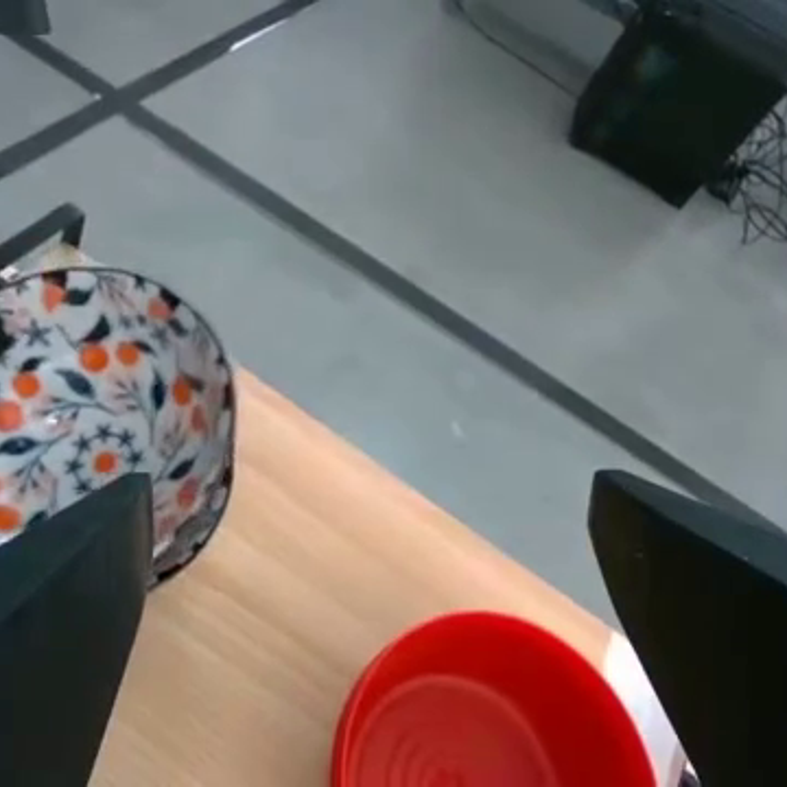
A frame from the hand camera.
Determine the axial distance between the fingertips and the red bowl @ 490,700. Measure in millimeters.

The red bowl @ 490,700 is 138 mm ahead.

Relative to the hand, does the red bowl @ 490,700 fall on the left or right?

I'm going with right.

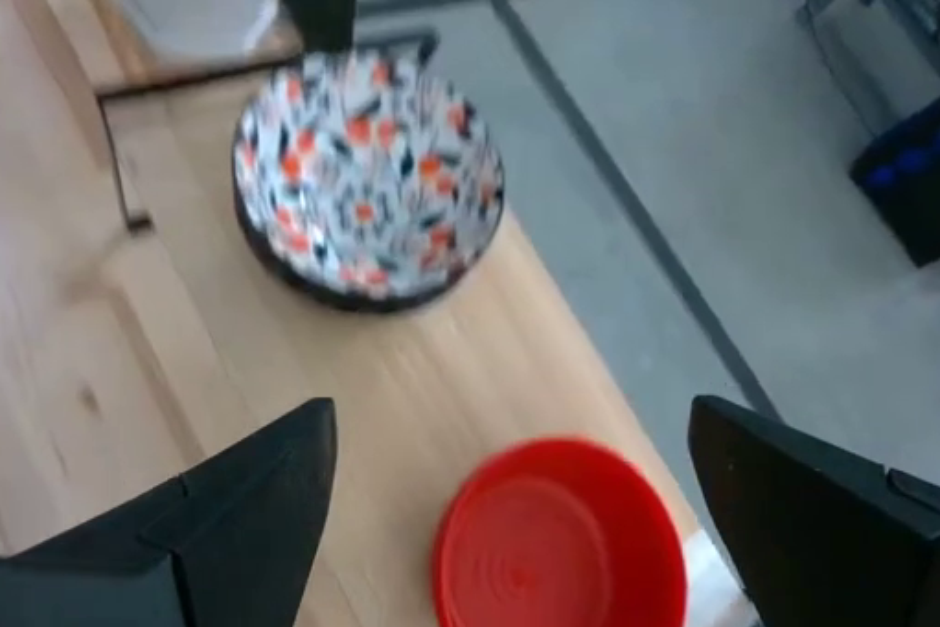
Determine the axial distance between the fingertips and the red mini bowl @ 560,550. Measure in millimeters.

The red mini bowl is 152 mm ahead.

Relative to the hand, does the red mini bowl fall on the left or right?

I'm going with right.

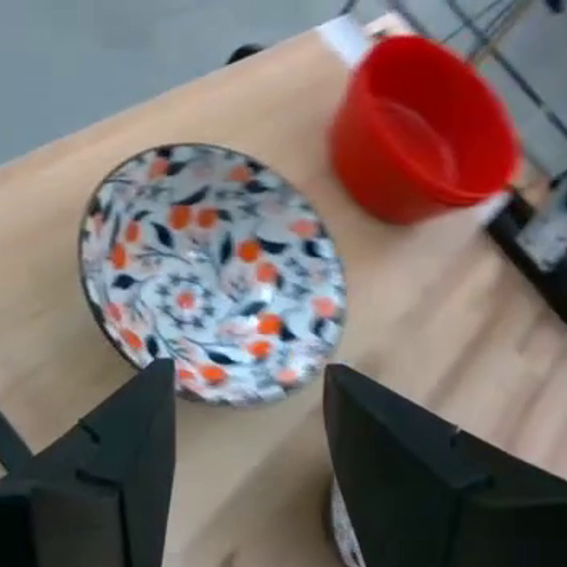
Determine the axial distance between the fingertips and the red bowl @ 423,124. Measure in millimeters.

The red bowl is 295 mm ahead.

Relative to the hand, does the red bowl fall on the left or right?

I'm going with right.

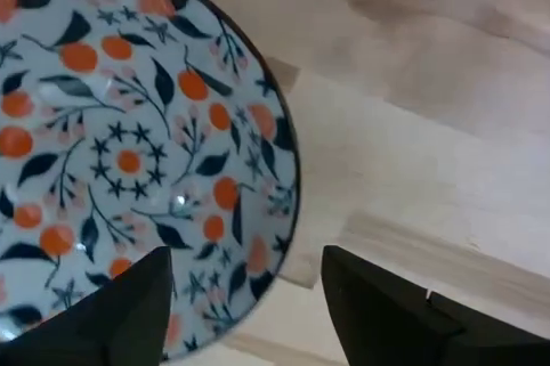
Determine the axial distance between the fingertips and the floral mini bowl @ 87,161. Measure in millimeters.

The floral mini bowl @ 87,161 is 49 mm ahead.

Relative to the hand, does the floral mini bowl @ 87,161 fall on the left or right?

I'm going with left.

